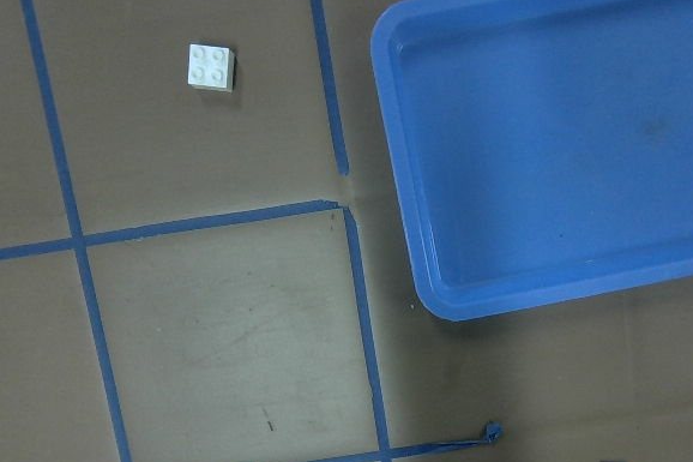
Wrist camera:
the white block camera distance: 46 cm.
point-to-point distance the white block near (211,64)–the tray near (577,129): 32 cm.
the white block grasp width: 4 cm.
